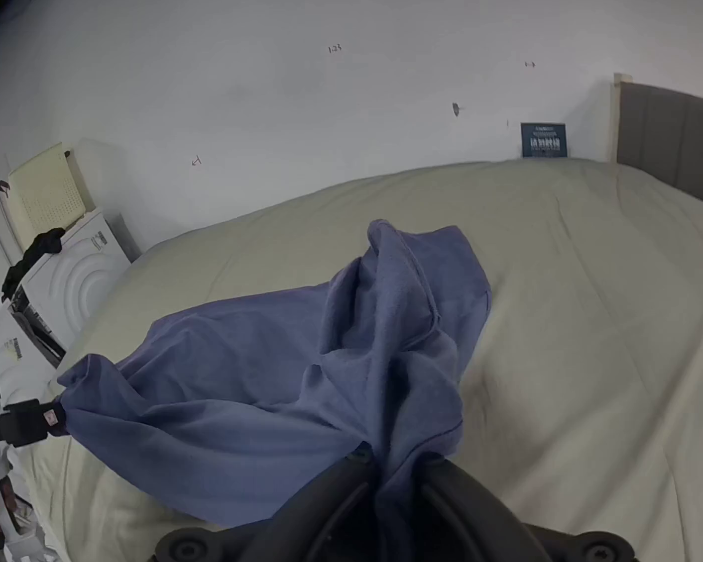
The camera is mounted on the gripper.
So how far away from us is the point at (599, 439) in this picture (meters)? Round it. Approx. 0.14 m
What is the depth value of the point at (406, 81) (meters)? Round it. Approx. 0.76 m
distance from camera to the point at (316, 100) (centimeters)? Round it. Approx. 83 cm
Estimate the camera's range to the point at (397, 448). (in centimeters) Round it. Approx. 8 cm
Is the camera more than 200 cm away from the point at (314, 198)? No
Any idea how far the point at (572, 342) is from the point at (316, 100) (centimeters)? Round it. Approx. 97 cm
